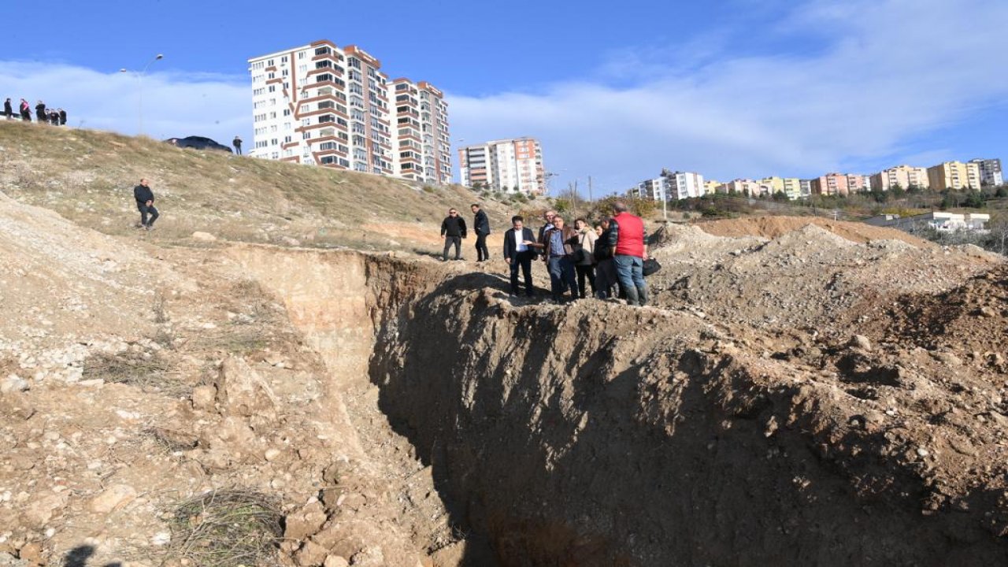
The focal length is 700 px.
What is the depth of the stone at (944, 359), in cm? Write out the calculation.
Edges: (932, 352), (961, 364)
Real span: about 29.2 cm
Span in the image = sqrt((961 - 932)^2 + (364 - 352)^2) = 31 px
Distance = focal length * real span / span in the image = 700 * 29.2 / 31 = 659.4 cm
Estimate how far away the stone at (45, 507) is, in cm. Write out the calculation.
Edges: (30, 525), (65, 492)
Real span: about 39.6 cm
Span in the image = sqrt((65 - 30)^2 + (525 - 492)^2) = 48 px
Distance = focal length * real span / span in the image = 700 * 39.6 / 48 = 577.5 cm
